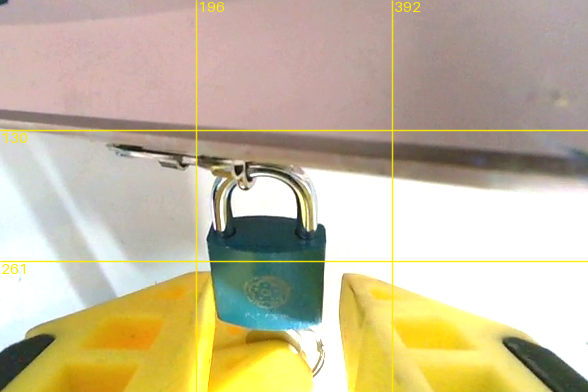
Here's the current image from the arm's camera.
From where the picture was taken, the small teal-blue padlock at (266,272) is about 9cm away.
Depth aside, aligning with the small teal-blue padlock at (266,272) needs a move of 0cm left and 1cm up.
